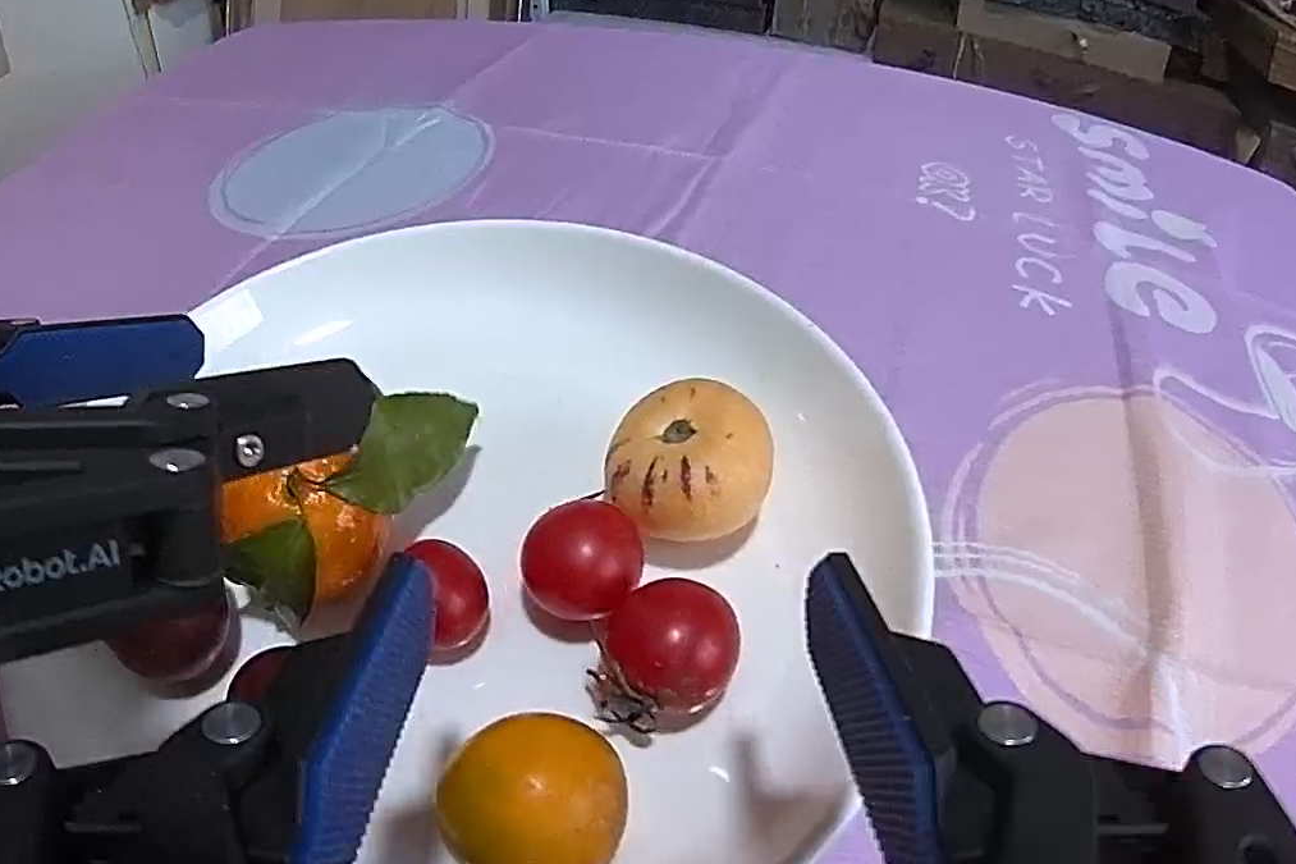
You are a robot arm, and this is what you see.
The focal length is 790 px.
Of the cherry tomato at (582, 552) and the matt purple cloth at (1016, 264), the one farther from the camera is the matt purple cloth.
Of the plate at (554, 327) and the orange at (534, 800), the one with the larger depth is the plate.
The direct distance between the orange at (534, 800) and the plate at (554, 327) works out to 7 inches.
